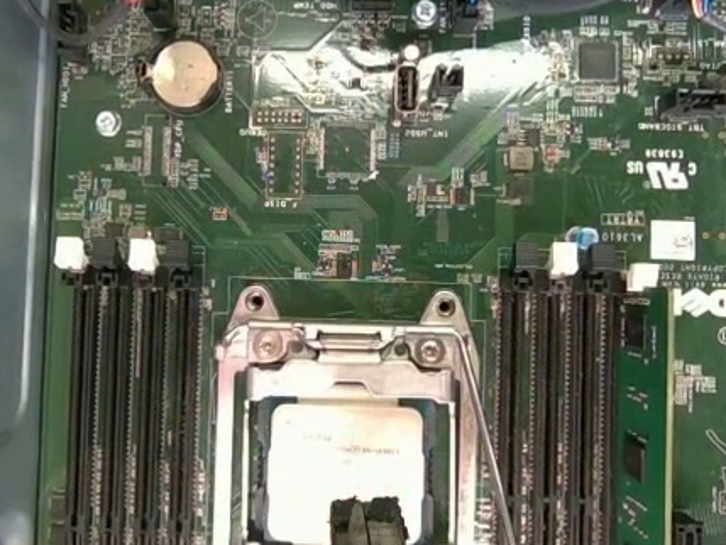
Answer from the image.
Estimate depth: point (x=364, y=117).
[A] 19.9cm
[B] 13.9cm
[C] 9.7cm
[D] 28.6cm
Answer: A
Can you measure point (x=364, y=117) to the cpu @ (x=337, y=462)?
[A] 2.3cm
[B] 6.1cm
[C] 10.0cm
[D] 3.8cm
Answer: C
camera to the cpu @ (x=337, y=462) distance pls
[A] 18.9cm
[B] 13.3cm
Answer: A
What's the as-the-crow-flies distance from point (x=354, y=286) to point (x=616, y=55)?
[A] 10.4cm
[B] 19.8cm
Answer: A
How far is point (x=628, y=9) to point (x=525, y=483)?
[A] 26.6cm
[B] 14.3cm
[C] 7.7cm
[D] 4.1cm
Answer: B
What is the distance between the camera and point (x=525, y=483)?
[A] 33.0cm
[B] 11.7cm
[C] 19.7cm
Answer: C
i need the depth for point (x=374, y=122)
[A] 10.5cm
[B] 20.0cm
Answer: B
